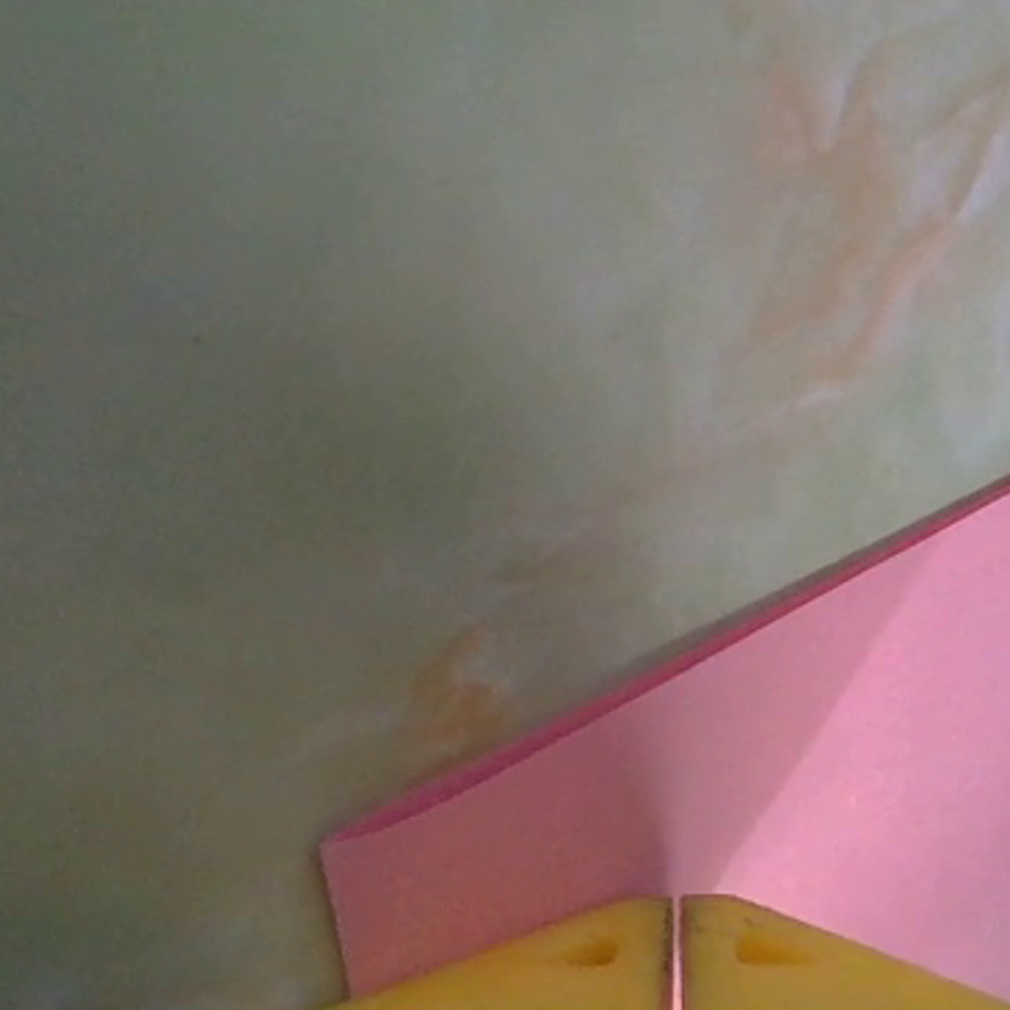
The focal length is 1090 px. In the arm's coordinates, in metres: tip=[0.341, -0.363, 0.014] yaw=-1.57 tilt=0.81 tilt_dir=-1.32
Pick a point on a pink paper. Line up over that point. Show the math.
Pink paper: at (837, 763)
Going straight down, the gripper lands at: (674, 879)
Offset right in the image ≈ 0.022 m
Offset up in the image ≈ 0.003 m
Image right, in the arm's axes = (cos(yaw), sin(yaw)) = (cos(-1.57), sin(-1.57)) = (0.001, -1.000)
Image up, in the arm's axes = (-sin(yaw), cos(yaw)) = (1.000, 0.001)
Move = offset right · image right + offset up · image up = 0.022 · (0.001, -1.000) + 0.003 · (1.000, 0.001) = (0.003, -0.022) m
New position = tip + move = (0.341, -0.363) + (0.003, -0.022) = (0.344, -0.385) m
Distance to move = √(0.003² + (-0.022)²) = 0.022 m
Lined up already (within 0.02 m)? 0.022 ≥ 0.02, so no
